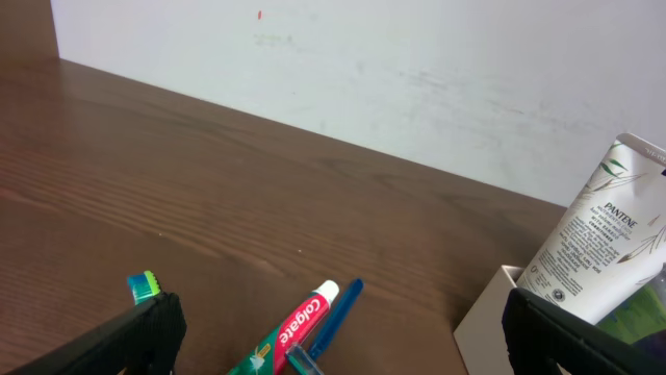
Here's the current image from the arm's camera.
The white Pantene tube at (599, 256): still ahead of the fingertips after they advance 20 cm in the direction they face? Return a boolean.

false

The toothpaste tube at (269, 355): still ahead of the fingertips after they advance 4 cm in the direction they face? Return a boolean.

true

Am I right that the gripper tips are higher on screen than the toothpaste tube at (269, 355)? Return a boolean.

true

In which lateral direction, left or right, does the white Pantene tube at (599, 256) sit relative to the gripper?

right

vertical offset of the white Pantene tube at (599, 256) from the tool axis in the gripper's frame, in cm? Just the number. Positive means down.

5.5

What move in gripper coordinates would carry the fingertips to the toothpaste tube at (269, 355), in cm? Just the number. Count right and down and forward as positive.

-4.6, 13.7, 9.0

